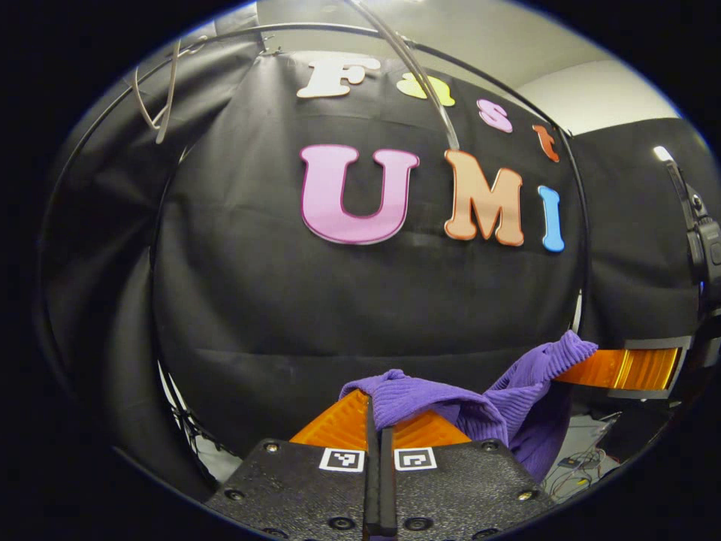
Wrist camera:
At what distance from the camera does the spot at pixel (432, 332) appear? 54.0 centimetres.
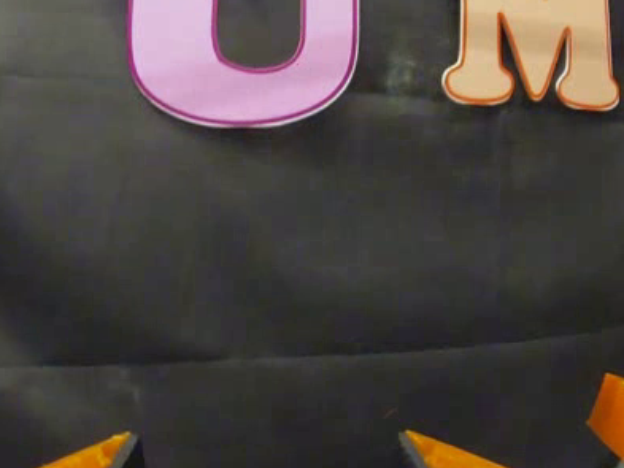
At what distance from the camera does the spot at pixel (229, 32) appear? 47.2 centimetres.
